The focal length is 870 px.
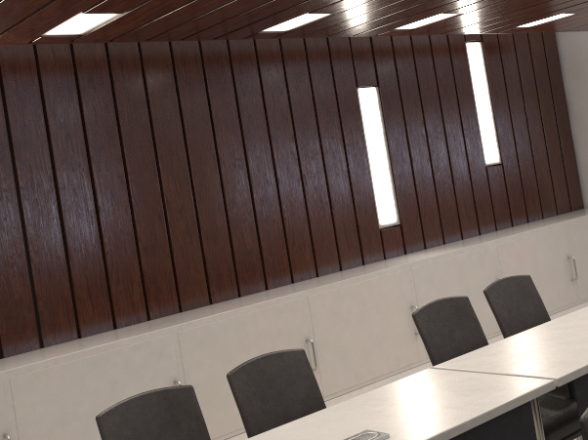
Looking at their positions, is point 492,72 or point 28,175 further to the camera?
point 492,72

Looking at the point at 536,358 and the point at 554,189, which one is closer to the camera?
the point at 536,358

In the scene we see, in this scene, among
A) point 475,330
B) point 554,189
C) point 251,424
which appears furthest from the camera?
point 554,189

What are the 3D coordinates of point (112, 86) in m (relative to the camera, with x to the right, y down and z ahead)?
(-1.08, -0.80, 5.15)

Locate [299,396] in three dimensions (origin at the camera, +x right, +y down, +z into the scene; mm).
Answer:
(21, 678, 3392)

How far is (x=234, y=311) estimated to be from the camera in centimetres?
508

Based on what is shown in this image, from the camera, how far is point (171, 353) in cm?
481

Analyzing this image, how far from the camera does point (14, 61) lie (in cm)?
477

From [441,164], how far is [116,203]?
285 centimetres

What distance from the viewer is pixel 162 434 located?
304 centimetres

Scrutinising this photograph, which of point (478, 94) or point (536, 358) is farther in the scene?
point (478, 94)

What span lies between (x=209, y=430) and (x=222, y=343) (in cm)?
48

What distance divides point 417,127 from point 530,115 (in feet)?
4.85

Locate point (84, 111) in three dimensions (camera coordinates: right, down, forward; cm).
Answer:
(-121, -63, 502)

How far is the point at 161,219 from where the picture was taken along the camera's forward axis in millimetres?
5287

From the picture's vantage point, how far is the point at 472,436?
2695 millimetres

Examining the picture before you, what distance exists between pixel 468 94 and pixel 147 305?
3.39 meters

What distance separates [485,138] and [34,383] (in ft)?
14.3

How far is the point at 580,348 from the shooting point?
3292 millimetres

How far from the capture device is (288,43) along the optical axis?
5.98m

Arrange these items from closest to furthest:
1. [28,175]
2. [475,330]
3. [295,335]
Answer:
1. [475,330]
2. [28,175]
3. [295,335]

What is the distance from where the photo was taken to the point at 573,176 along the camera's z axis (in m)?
7.97

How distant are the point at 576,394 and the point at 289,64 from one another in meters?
3.53
